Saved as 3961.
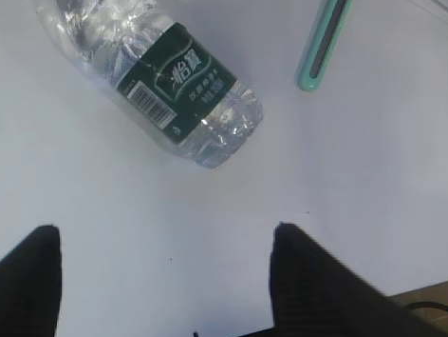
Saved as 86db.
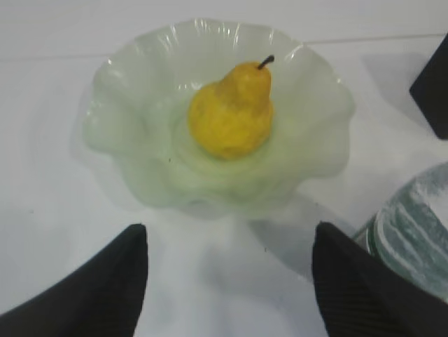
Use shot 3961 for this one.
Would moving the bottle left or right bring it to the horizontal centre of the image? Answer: right
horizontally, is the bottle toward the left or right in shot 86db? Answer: right
